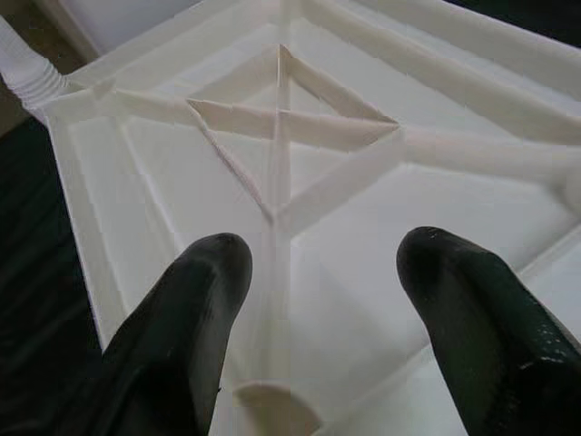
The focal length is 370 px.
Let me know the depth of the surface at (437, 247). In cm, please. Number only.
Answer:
8.4
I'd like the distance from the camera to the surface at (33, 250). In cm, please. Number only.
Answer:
26.9
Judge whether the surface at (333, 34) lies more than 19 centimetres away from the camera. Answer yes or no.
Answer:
Yes
